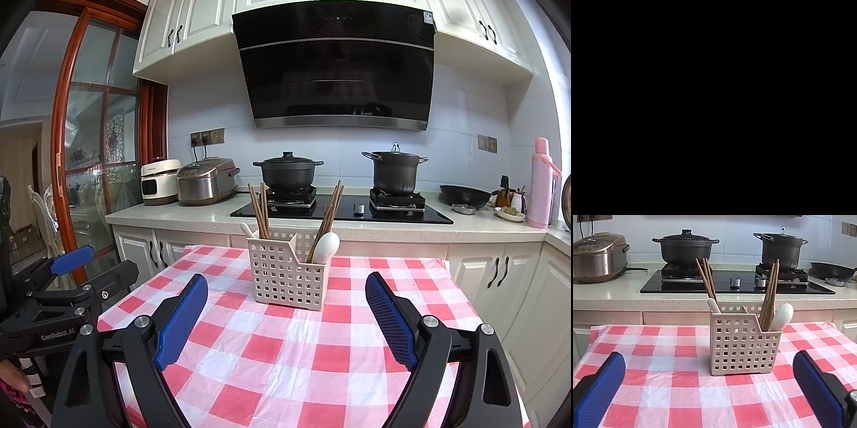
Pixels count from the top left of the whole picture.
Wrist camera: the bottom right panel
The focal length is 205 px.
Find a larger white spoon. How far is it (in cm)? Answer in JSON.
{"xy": [783, 314], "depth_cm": 38.6}
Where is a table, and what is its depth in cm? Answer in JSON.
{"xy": [677, 410], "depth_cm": 31.8}
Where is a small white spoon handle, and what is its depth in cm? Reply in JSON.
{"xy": [713, 304], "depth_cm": 41.8}
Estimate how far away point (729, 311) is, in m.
0.459
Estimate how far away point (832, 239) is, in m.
1.243
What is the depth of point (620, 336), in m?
0.570
